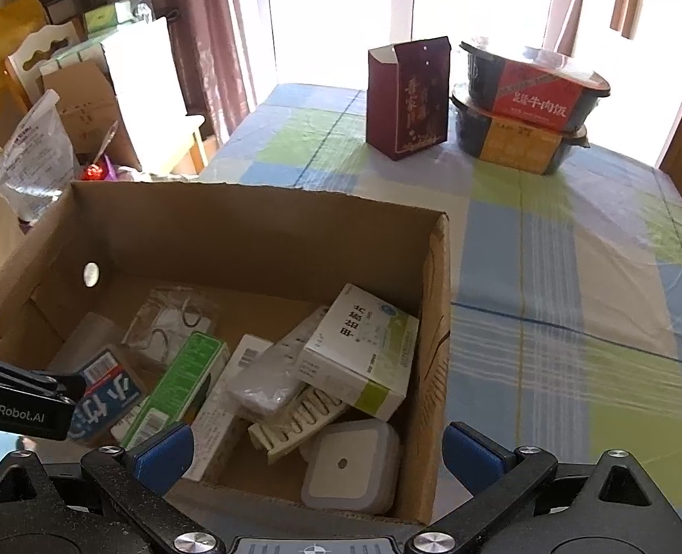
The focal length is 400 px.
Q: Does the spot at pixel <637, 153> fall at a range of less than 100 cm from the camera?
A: yep
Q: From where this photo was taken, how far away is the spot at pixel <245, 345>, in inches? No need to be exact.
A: 12 in
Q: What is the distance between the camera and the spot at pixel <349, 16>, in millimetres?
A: 1520 mm
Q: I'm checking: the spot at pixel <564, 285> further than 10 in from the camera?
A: yep
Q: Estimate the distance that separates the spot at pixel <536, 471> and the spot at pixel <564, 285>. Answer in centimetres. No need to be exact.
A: 40 cm
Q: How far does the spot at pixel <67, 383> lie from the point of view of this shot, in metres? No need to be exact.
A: 0.18 m
